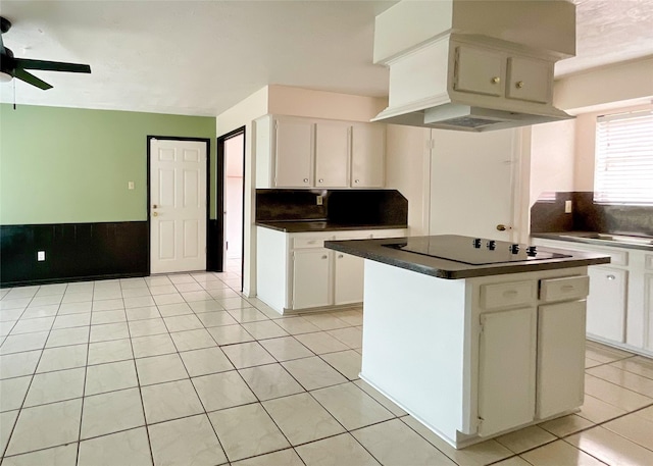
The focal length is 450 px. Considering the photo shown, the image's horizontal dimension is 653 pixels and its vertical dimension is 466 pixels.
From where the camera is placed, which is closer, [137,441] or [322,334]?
[137,441]

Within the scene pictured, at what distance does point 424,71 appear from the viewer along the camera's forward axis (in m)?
2.38

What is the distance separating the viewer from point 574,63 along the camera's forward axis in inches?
138

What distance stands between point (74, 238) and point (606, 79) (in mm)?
6048

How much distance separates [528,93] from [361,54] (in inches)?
55.8

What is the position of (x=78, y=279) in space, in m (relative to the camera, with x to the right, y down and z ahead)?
(-3.21, 0.61, 5.82)

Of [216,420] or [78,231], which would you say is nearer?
[216,420]

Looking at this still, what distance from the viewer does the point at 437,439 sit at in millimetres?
2205

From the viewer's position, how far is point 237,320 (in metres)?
4.17

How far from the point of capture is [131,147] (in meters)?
6.00

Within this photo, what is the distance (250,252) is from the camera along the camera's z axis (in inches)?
196

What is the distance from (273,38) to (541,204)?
270 centimetres

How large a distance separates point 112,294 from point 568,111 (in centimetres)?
508

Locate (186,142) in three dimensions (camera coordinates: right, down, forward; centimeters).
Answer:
(-197, -127, 631)

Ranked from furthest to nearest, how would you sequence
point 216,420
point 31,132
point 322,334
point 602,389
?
point 31,132, point 322,334, point 602,389, point 216,420

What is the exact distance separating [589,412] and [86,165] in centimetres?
592

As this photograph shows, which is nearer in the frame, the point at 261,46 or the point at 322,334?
the point at 261,46

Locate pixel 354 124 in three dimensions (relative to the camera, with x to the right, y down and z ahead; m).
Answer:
(0.31, -1.18, 4.89)

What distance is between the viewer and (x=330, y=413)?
245cm

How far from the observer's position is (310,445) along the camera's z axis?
2.15 metres

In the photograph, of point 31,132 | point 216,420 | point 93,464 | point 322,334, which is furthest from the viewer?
point 31,132

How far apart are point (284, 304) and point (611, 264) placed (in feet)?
9.18

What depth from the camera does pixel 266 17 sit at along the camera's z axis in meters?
2.72
